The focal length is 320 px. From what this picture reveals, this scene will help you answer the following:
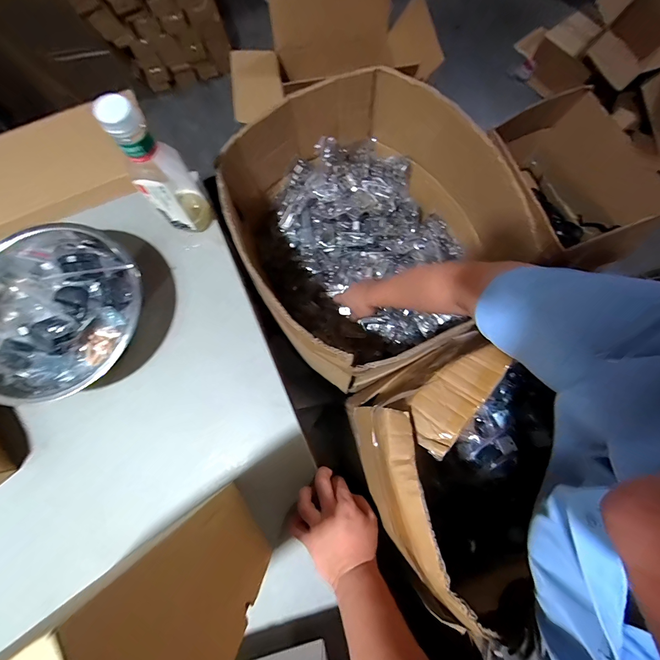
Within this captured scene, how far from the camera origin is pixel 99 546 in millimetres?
432

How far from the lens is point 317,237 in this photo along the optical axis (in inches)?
28.13

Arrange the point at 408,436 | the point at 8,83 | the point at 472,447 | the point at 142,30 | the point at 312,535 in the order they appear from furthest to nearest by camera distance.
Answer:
the point at 142,30, the point at 8,83, the point at 472,447, the point at 312,535, the point at 408,436

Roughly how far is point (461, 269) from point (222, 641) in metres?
0.431

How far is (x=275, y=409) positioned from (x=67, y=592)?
33.7cm

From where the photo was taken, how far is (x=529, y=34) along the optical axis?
177.4cm

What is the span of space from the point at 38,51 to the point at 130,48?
360 millimetres

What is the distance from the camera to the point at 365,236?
73.6 cm

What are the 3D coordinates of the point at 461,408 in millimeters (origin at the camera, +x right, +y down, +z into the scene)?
(151, 91, 365)

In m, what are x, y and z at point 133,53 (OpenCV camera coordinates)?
(-0.923, -1.303, 1.494)

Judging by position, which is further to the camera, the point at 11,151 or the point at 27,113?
the point at 27,113

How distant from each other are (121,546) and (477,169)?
74.7 cm

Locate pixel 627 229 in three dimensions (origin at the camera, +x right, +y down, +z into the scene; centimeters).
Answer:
(53.0, -17.9, 56.6)

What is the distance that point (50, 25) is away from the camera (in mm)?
1283

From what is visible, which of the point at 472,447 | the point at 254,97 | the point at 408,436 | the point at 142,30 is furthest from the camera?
the point at 142,30

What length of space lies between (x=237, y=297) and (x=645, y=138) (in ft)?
5.935

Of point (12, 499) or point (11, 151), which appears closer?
point (12, 499)

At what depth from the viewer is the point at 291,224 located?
698 mm

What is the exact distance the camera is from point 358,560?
1.270 ft

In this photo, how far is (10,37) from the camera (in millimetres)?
1266

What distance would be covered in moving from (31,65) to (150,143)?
1.716 meters

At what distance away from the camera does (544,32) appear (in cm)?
168.8

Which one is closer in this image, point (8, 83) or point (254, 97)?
point (254, 97)
